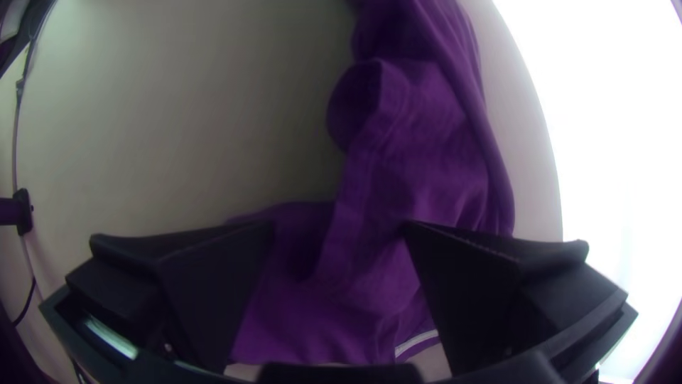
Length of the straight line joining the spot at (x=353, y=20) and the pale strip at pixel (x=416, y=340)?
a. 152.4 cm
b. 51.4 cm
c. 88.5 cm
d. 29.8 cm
d.
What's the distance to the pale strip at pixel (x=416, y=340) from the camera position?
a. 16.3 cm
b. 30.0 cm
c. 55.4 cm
a.
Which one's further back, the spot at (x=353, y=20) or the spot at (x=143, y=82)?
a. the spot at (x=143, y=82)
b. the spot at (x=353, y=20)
b.
